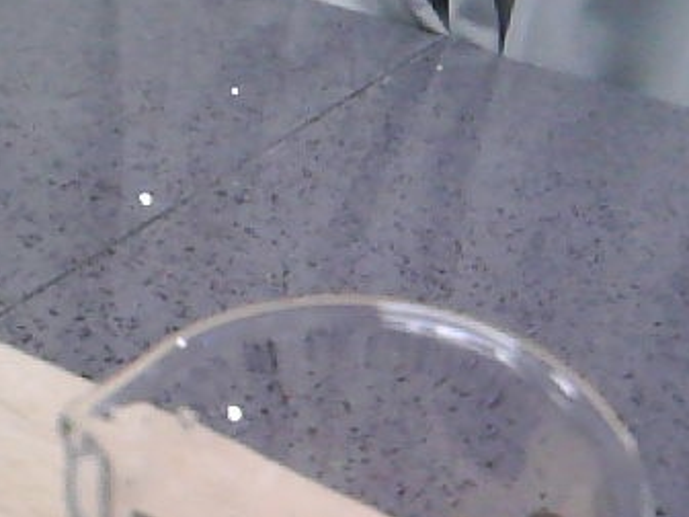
When pixel x=589, y=448 and pixel x=292, y=501 are compared by camera distance, the farther is pixel x=292, y=501.
For pixel x=564, y=5 versus pixel x=87, y=191, closer to the camera is pixel x=87, y=191.
Between pixel x=470, y=40 and pixel x=253, y=171, the one closer to the camera is pixel x=253, y=171.
Along the camera's viewing axis, pixel x=117, y=117 is 36 centimetres out.
